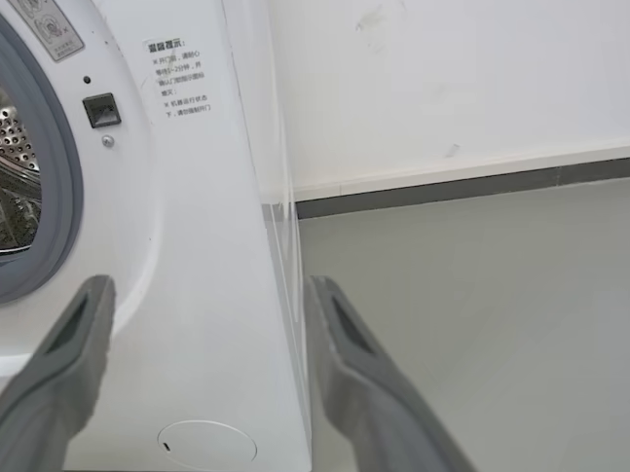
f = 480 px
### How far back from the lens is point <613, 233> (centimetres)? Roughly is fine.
90 cm

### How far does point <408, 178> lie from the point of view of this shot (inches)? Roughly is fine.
40 in

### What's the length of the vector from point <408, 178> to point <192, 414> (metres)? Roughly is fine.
0.67 m

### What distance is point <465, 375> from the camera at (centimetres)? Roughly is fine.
69 cm

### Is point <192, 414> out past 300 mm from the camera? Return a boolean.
true

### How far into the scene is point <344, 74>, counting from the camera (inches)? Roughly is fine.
35 in

